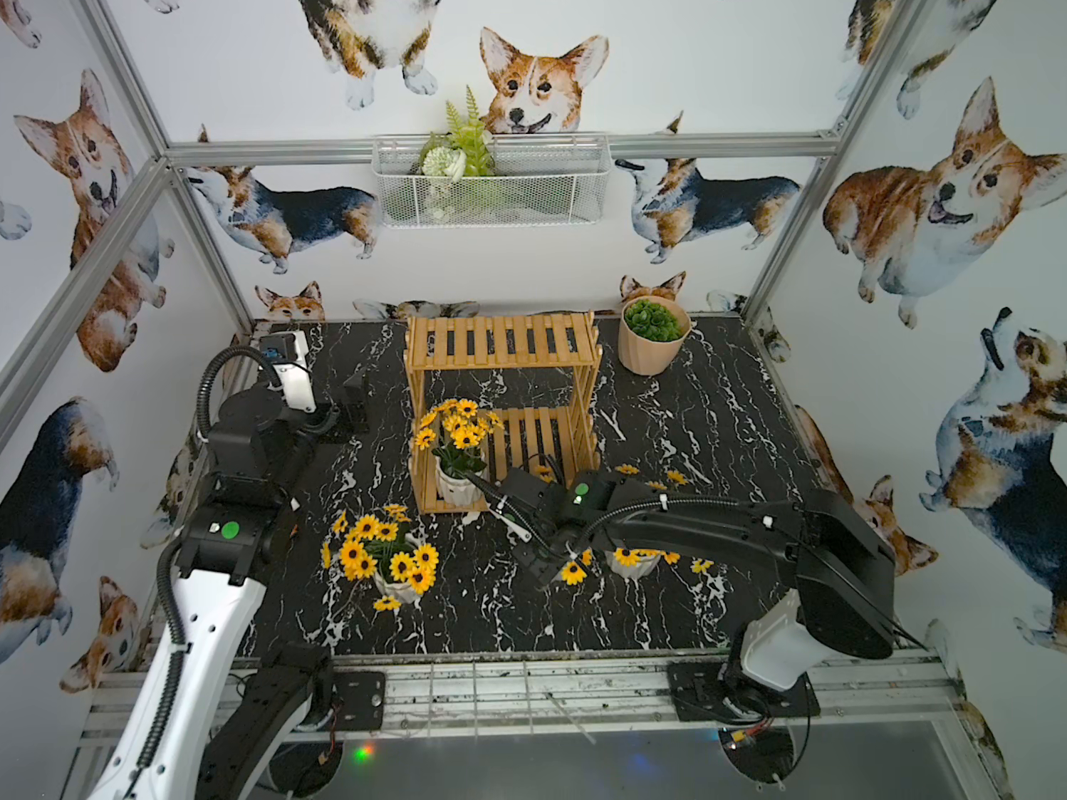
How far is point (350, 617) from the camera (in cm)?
83.3
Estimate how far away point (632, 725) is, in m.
0.74
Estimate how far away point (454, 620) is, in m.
0.82
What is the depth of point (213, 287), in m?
1.14
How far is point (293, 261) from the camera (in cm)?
114.7
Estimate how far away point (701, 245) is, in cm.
113.9
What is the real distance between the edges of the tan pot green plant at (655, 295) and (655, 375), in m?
0.17
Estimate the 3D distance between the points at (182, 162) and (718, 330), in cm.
115.1
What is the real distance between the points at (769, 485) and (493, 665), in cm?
58.4
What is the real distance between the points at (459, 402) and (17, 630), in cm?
62.3
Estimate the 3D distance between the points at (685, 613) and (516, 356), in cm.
48.5
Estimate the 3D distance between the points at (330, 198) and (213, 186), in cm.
21.8
